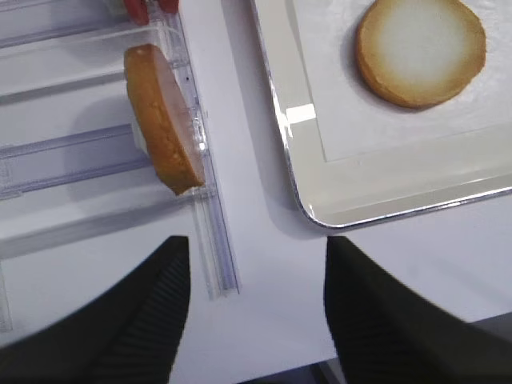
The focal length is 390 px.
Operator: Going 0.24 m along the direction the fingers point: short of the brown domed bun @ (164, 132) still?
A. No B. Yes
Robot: A
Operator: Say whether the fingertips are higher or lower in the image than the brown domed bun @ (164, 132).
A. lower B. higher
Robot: A
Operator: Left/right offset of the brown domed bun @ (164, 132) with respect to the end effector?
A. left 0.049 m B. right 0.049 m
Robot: A
